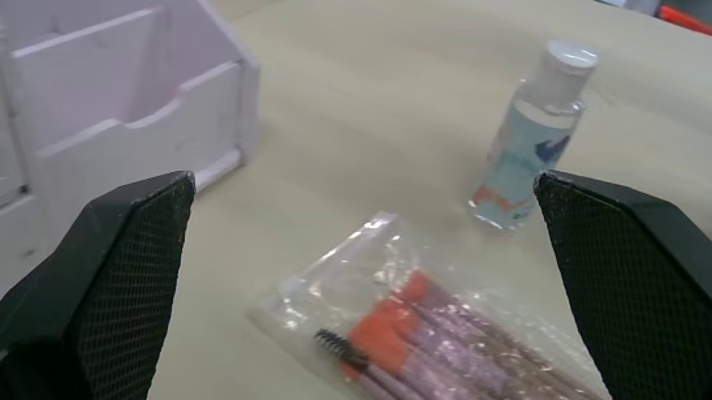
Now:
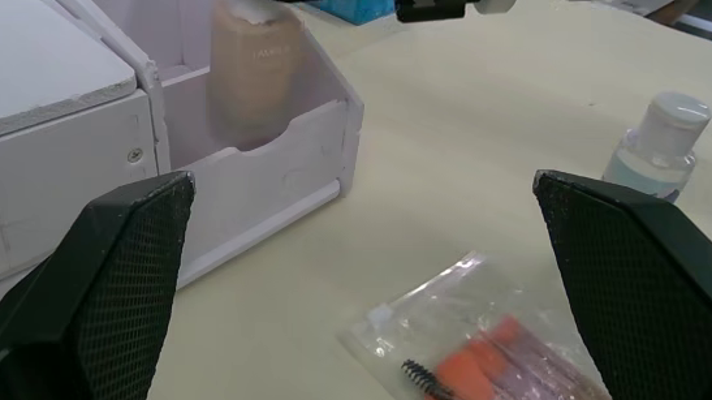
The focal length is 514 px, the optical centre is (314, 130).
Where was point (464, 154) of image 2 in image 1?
[367, 114]
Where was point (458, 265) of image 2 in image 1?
[367, 226]
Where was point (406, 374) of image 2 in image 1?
[320, 344]
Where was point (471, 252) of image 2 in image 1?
[379, 212]
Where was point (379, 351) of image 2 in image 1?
[291, 323]
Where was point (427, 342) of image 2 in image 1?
[339, 308]
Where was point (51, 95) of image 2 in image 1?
out of view
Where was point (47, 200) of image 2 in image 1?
out of view
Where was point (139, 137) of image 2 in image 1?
out of view
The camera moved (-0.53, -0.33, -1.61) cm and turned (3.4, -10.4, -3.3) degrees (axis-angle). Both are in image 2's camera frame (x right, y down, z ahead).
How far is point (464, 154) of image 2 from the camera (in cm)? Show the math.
In image 1: (367, 114)
Lens distortion: small
Corrected for the turn = (367, 114) rotated by (-3.4, 10.4, 3.3) degrees = (464, 151)
Disparity in y = 151 − 154 = -3 px, too small to triangulate
Depth ≈ 34.6 cm
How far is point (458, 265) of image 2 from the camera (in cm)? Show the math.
In image 1: (367, 226)
Lens distortion: small
Corrected for the turn = (367, 226) rotated by (-3.4, 10.4, 3.3) degrees = (459, 268)
Disparity in y = 268 − 265 = 3 px, too small to triangulate
Depth ≈ 26.6 cm
